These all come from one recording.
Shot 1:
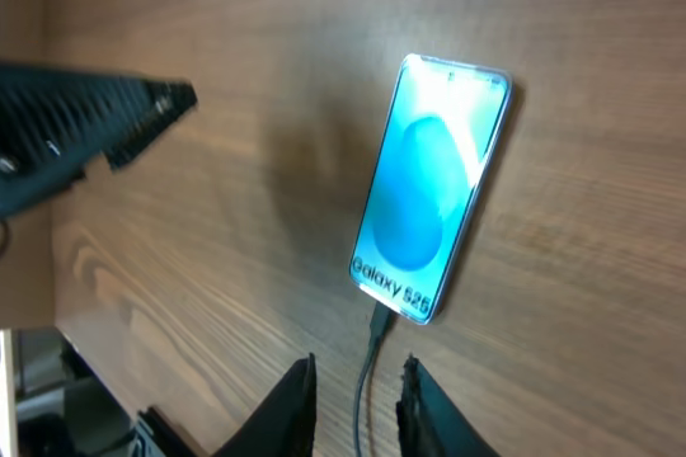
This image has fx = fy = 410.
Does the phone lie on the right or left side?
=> right
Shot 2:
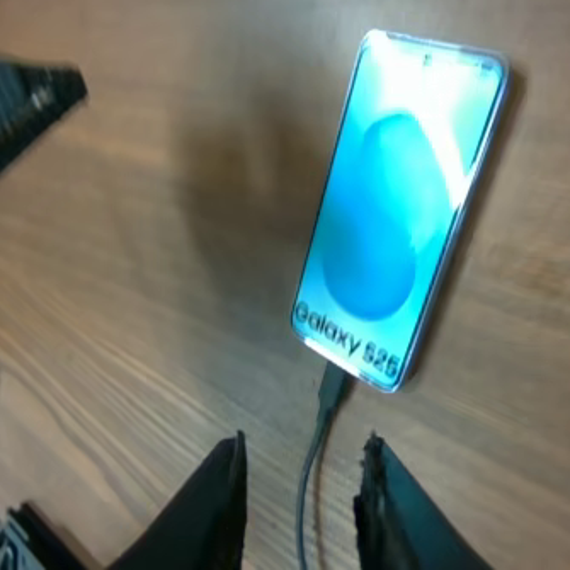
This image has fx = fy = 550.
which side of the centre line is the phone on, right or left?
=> right
